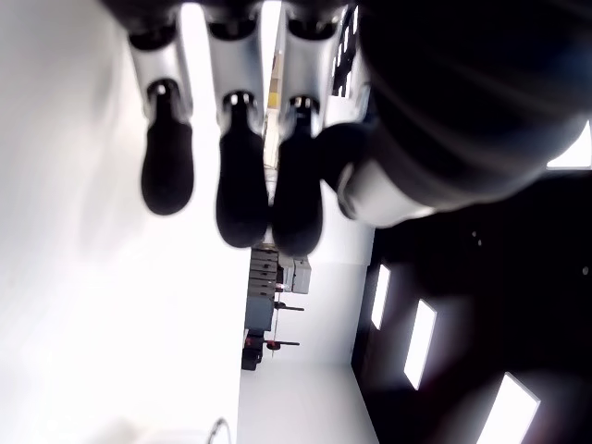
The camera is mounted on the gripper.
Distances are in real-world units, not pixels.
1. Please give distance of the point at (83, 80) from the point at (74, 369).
About 2.5 inches.
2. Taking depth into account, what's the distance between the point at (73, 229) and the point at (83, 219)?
About 0.2 inches.
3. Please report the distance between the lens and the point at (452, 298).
About 101.4 inches.
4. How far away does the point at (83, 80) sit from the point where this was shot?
About 2.5 inches.
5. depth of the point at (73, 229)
About 2.8 inches.
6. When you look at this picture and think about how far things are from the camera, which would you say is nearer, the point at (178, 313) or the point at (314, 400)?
The point at (178, 313).
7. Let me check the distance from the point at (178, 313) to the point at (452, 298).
About 107.3 inches.
